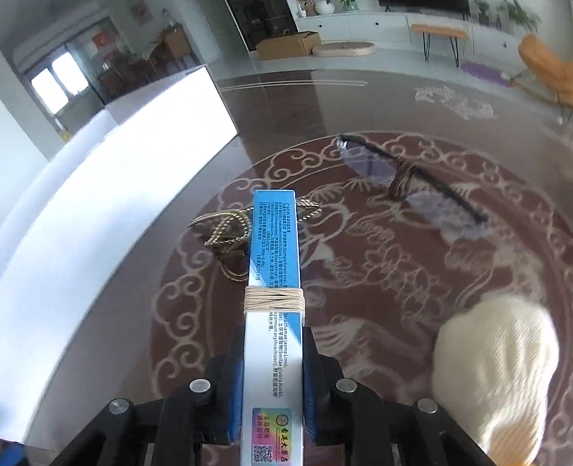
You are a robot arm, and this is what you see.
Operator: What's the distance between point [299, 447] and point [180, 112] in centimetres? Tell me briefly.
Robot: Around 25.4 cm, point to point.
Operator: Point [180, 112] vs point [252, 68]: is the first one nearer the camera? (yes/no)
Robot: Yes
Operator: Looking at this photo, what's the depth of point [364, 109] in centimetres? Answer in a sentence.
Robot: I'd say 27.1 cm.
